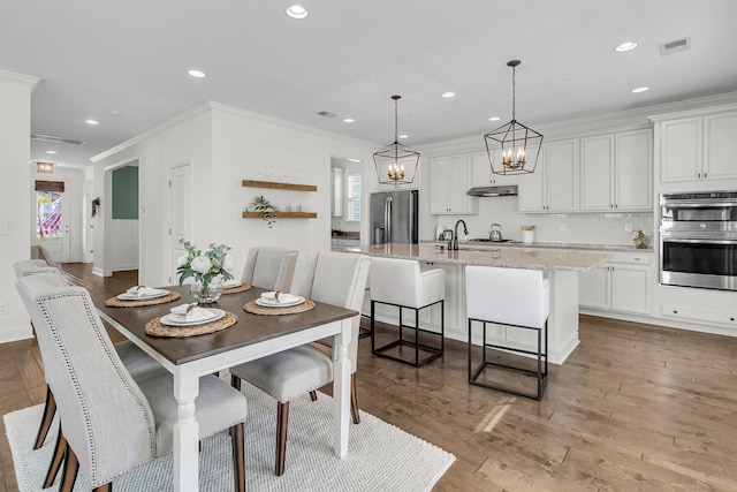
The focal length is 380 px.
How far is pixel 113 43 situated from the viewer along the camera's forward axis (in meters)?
3.02

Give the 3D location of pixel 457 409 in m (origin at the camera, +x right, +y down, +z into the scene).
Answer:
(0.57, 1.04, 2.43)

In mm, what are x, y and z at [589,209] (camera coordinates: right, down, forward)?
(2902, -485, 5031)

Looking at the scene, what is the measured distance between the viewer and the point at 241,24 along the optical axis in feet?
9.05

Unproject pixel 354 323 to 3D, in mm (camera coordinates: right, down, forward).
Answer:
(-81, 435, 2154)

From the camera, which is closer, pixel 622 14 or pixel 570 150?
pixel 622 14

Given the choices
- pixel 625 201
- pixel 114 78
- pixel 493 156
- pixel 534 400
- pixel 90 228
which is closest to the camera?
pixel 534 400

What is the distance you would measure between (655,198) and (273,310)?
449cm

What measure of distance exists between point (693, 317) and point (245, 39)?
5.15m

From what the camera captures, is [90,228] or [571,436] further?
[90,228]

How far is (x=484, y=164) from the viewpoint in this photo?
19.7 feet

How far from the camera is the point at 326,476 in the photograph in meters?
1.78

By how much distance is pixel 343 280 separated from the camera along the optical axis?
2281 mm

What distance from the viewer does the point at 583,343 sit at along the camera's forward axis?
3.71 meters

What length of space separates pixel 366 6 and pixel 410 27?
1.34 feet

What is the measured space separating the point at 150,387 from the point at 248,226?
3458 millimetres

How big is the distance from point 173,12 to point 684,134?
195 inches

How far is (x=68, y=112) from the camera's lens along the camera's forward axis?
489 centimetres

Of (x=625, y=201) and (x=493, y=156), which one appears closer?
(x=625, y=201)

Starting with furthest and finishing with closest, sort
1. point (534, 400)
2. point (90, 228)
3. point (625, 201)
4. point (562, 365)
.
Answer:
point (90, 228) > point (625, 201) > point (562, 365) > point (534, 400)

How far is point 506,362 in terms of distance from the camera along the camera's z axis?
321 centimetres

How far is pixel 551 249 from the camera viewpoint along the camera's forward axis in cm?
510

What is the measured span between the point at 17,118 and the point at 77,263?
26.3ft
